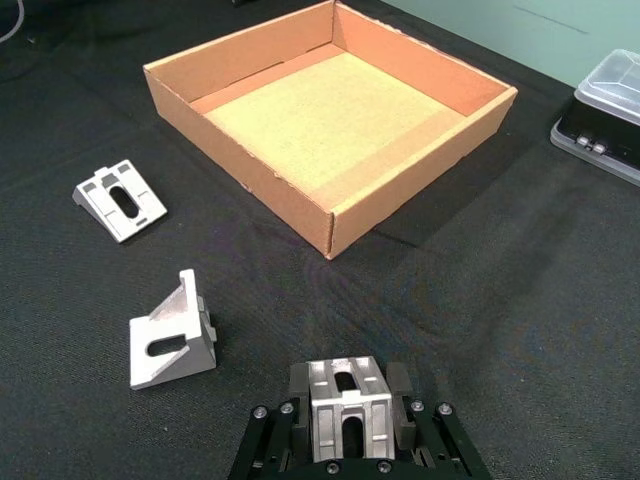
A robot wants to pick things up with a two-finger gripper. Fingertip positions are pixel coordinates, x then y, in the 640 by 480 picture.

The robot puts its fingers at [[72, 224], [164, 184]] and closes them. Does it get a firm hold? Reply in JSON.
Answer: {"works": true}

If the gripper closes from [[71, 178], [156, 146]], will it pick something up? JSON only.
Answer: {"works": false, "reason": "misses"}

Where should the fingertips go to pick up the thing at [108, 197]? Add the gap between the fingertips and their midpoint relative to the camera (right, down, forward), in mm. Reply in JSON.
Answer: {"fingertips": [[78, 229], [158, 180]], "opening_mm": 58, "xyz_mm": [-127, -24, 249]}

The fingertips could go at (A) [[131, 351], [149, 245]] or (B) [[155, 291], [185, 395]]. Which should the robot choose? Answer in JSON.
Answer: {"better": "B", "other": "misses"}

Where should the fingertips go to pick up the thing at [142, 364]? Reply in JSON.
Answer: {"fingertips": [[176, 266], [203, 416]]}

